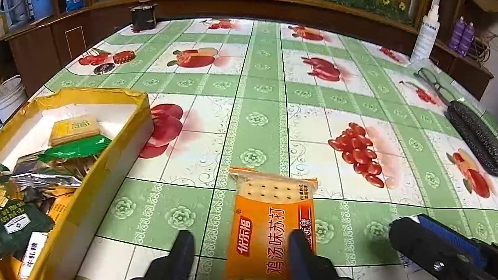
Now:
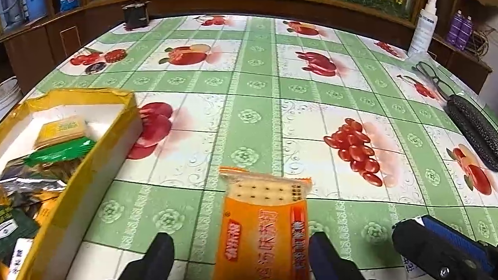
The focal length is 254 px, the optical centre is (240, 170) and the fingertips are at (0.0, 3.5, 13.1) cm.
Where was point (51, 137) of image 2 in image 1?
[65, 135]
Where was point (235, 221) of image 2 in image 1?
[246, 217]
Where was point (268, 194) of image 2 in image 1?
[277, 193]
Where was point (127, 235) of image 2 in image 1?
[139, 231]
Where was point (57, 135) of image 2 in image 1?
[70, 132]
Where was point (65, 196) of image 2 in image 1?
[81, 192]
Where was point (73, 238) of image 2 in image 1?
[86, 233]
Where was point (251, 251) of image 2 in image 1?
[261, 246]
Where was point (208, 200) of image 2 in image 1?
[219, 198]
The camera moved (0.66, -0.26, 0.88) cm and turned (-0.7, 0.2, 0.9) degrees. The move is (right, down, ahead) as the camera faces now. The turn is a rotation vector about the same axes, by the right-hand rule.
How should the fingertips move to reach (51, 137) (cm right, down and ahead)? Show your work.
Match in image 1: (65, 135)
Lens distortion: too large to triangulate
Depth ≈ 15.4 cm
Right of the camera ≈ -14.4 cm
Down from the camera ≈ -2.5 cm
From the fingertips = (right, down, depth) - fingertips = (-14.4, -2.5, 15.4) - (0.0, 3.5, 13.1) = (-14.4, -6.0, 2.3) cm
Between the fingers? no
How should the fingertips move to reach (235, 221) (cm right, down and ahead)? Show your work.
Match in image 1: (246, 217)
Lens distortion: small
Without the rotation = (246, 217) rotated by (0.7, -0.2, -0.9) degrees = (246, 214)
Shift in x = 246 - 235 = 11 px
Pixels from centre = 246 - 240 = 6 px
Depth = (focal length * move right - pixels from centre * move ahead) / shift = (254 * 0.66 - 6 * 0.88) / 11 = (167.64 - 5.28) / 11 = 162.36 / 11 = 14.8 cm
Right of the camera = (x - centre x) * depth / focal length = (235 - 240) * 14.8 / 254 = -0.3 cm
Down from the camera = (y - centre y) * depth / focal length = (221 - 170) * 14.8 / 254 = 3.0 cm
From the fingertips = (right, down, depth) - fingertips = (-0.3, 3.0, 14.8) - (0.0, 3.5, 13.1) = (-0.3, -0.5, 1.7) cm
Between the fingers? no
